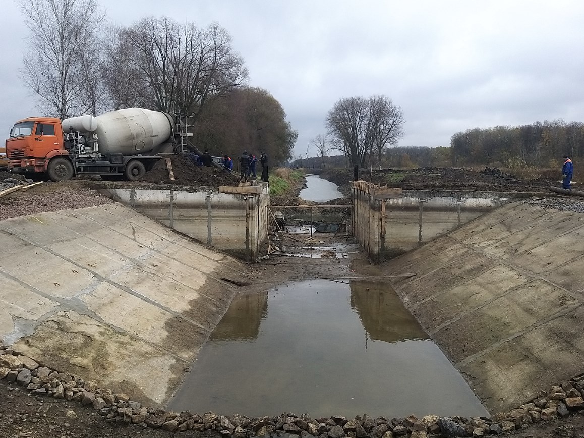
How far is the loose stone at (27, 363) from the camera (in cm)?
640.4
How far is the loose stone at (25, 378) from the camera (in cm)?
606.2
